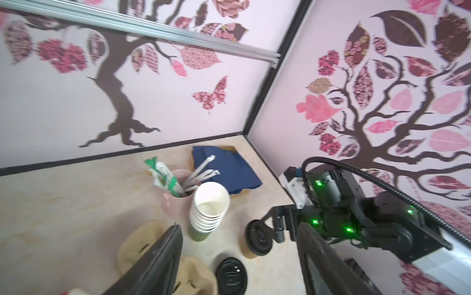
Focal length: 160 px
Question: Give the horizontal offset in the image from the fingertips to the black lid located at column 259, row 240.
Options: right: 2.5 inches | left: 2.5 inches
Answer: right: 2.5 inches

Question: The black lid located at column 259, row 240: still ahead of the fingertips after they advance 4 inches in the direction they face?
Options: No | Yes
Answer: Yes

Question: Up or down from the gripper's aim in the wrist cam: how far to the black lid located at column 259, row 240?
Options: up: 14.1 inches | down: 14.1 inches
Answer: down: 14.1 inches

